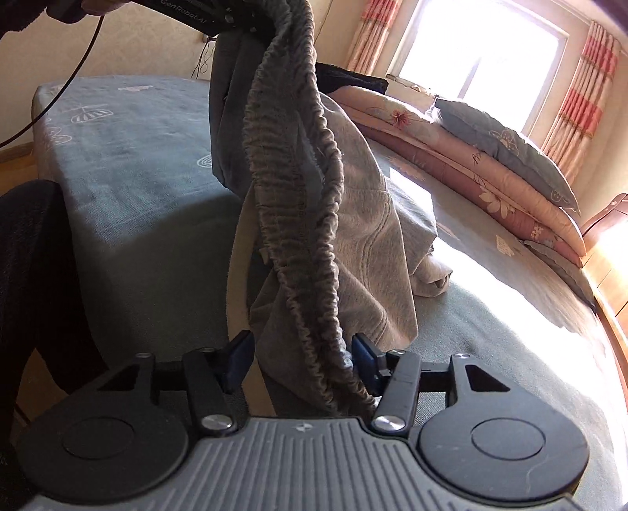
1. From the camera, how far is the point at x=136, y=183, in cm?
30.6 centimeters.
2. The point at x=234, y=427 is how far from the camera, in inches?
2.2 inches.
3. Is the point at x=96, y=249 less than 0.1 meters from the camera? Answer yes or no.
No.
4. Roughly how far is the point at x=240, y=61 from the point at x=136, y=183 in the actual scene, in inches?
9.0 inches.
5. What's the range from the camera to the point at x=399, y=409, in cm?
6.1 centimeters.
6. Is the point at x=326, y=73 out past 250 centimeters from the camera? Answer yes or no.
No.
